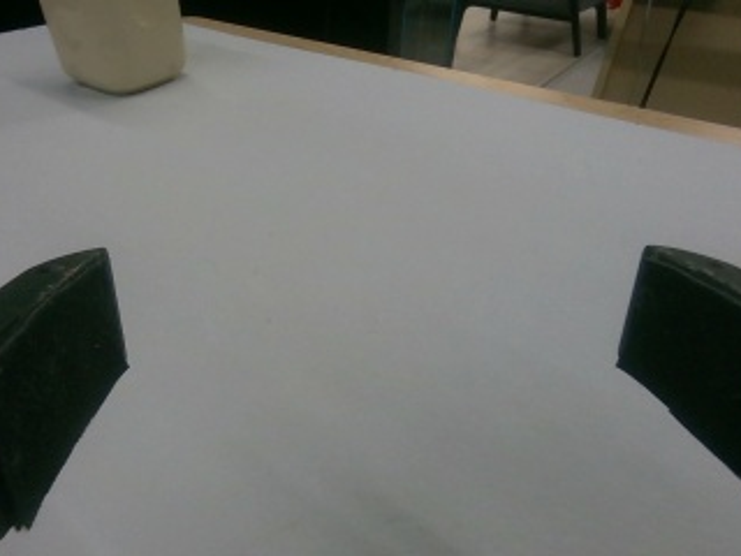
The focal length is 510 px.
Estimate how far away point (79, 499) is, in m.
0.14
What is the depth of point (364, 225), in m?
0.25
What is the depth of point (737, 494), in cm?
14.2
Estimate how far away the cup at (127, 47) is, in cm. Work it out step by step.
True size ≈ 9.5 cm
Edges: (56, 47), (184, 47)
Size in the image = 184 - 56 = 128 px
Depth = focal length × true size / size in the image = 510 × 9.5 / 128 = 37.9 cm
